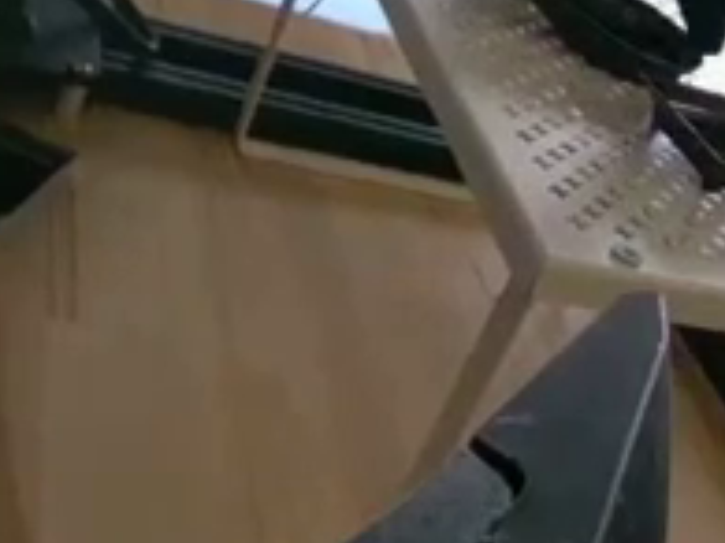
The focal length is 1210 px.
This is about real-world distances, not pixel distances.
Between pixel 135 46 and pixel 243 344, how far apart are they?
202 millimetres

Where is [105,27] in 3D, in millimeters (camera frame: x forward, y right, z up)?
(631, -123, 121)

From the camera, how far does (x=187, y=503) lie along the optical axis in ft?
1.404

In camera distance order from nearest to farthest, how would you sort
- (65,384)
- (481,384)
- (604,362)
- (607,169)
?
1. (604,362)
2. (481,384)
3. (607,169)
4. (65,384)

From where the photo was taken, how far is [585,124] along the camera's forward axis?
402 millimetres

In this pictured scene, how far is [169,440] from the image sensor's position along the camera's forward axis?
1.477 feet

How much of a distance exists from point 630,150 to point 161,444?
0.188 meters

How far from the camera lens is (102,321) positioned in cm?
48.9

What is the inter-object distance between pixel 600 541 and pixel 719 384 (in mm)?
567

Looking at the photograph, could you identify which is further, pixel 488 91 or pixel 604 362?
pixel 488 91

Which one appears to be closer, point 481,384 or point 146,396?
point 481,384

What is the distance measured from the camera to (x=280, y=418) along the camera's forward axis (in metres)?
0.477

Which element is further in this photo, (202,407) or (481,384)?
(202,407)

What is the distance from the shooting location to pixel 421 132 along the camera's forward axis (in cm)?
68.2

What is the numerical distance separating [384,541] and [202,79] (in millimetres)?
593

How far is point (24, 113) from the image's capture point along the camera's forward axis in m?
0.586

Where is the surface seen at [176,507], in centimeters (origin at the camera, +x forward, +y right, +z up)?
(42.5, -5.6, -7.5)

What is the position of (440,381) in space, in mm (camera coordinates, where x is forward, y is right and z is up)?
(530, 35, -46)

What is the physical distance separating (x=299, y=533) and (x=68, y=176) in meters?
0.210

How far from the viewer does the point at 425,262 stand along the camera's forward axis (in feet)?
1.989

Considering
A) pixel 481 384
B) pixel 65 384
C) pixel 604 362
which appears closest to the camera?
pixel 604 362

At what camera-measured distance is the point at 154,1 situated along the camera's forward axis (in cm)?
71.8

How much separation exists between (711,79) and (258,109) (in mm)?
243
